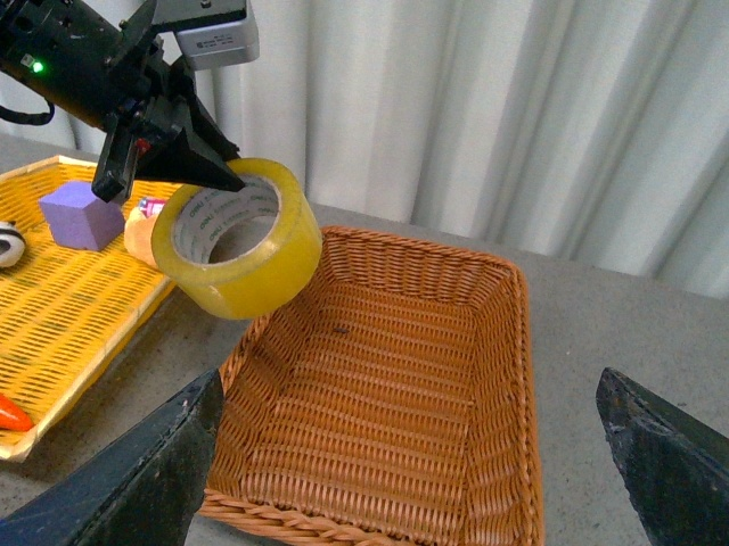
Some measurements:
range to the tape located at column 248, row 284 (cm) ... 28.4
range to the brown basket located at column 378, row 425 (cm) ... 38.2
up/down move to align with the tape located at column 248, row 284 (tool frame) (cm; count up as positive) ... -7.6
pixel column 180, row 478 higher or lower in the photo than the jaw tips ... lower
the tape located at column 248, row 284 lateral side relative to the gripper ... left
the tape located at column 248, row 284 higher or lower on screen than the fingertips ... higher
